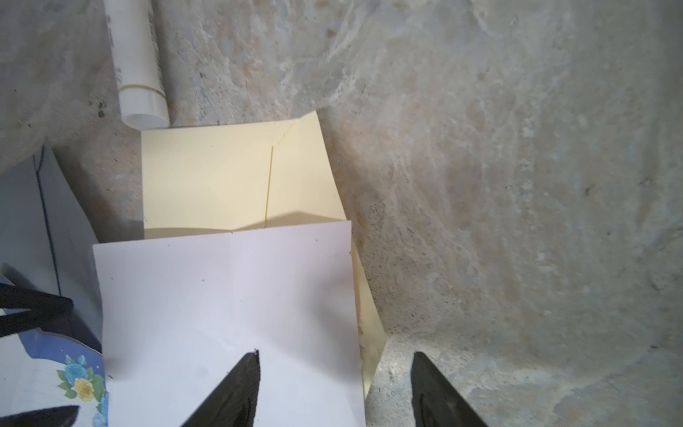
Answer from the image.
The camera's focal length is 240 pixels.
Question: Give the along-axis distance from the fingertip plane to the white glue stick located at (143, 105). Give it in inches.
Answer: Looks like 4.1 in.

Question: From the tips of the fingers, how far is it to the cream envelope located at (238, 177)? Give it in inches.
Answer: 4.6 in from the fingertips.

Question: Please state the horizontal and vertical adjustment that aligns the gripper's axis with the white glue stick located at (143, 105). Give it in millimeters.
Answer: Go 113 mm to the left and 85 mm up.

